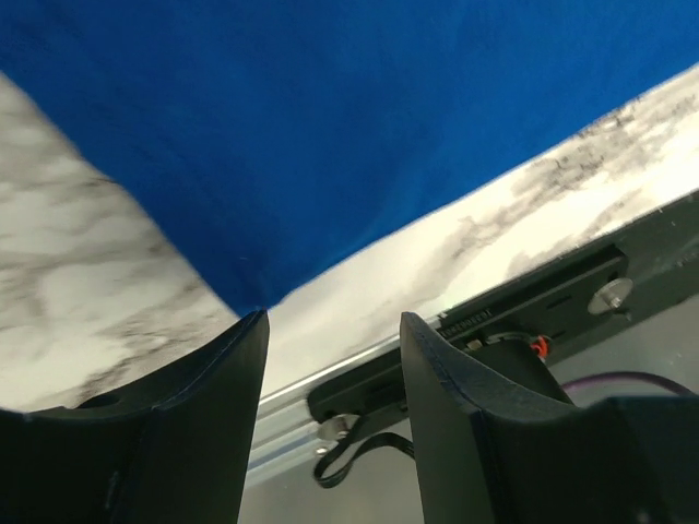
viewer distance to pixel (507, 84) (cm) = 14.2
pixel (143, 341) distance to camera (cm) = 17.0
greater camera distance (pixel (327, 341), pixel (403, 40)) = pixel (327, 341)
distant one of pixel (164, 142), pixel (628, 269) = pixel (628, 269)
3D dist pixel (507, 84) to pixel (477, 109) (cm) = 1.2
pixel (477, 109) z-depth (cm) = 14.5
